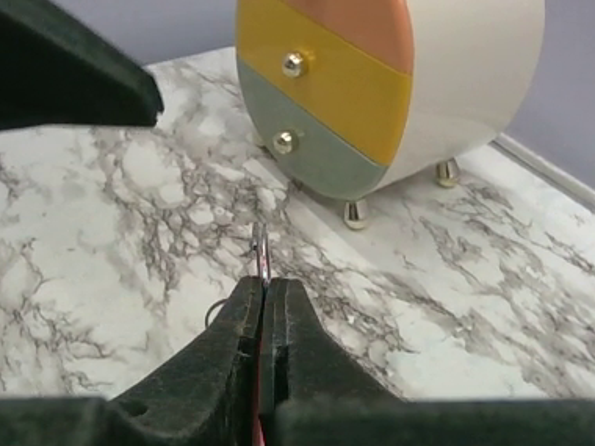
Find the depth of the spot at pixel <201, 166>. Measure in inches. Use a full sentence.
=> The spot at pixel <201, 166> sits 24.7 in from the camera.
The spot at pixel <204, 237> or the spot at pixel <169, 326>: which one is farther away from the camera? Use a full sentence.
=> Of the two, the spot at pixel <204, 237> and the spot at pixel <169, 326>, the farther is the spot at pixel <204, 237>.
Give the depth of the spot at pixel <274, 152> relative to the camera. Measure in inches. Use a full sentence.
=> The spot at pixel <274, 152> has a depth from the camera of 24.0 in.
